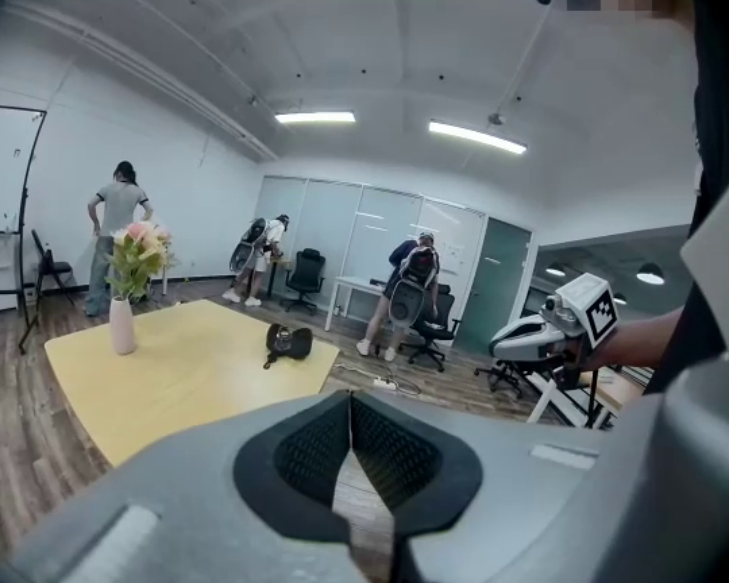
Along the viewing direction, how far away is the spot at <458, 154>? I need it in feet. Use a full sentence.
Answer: The depth of the spot at <458, 154> is 10.7 feet.
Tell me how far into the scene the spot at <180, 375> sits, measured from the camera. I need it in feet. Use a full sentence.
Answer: The range from the camera to the spot at <180, 375> is 1.1 feet.
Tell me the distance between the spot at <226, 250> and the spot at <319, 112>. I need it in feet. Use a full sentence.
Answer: The distance of the spot at <226, 250> from the spot at <319, 112> is about 10.4 feet.
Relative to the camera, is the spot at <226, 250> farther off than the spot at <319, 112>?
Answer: Yes.
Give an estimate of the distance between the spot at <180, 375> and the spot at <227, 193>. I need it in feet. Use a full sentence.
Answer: The spot at <227, 193> lies at a distance from the spot at <180, 375> of about 14.3 feet.
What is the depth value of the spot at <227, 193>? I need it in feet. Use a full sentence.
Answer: The z-distance from the camera to the spot at <227, 193> is 10.9 feet.
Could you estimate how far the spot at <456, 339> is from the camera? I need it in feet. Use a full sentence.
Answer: The z-distance from the camera to the spot at <456, 339> is 11.7 feet.
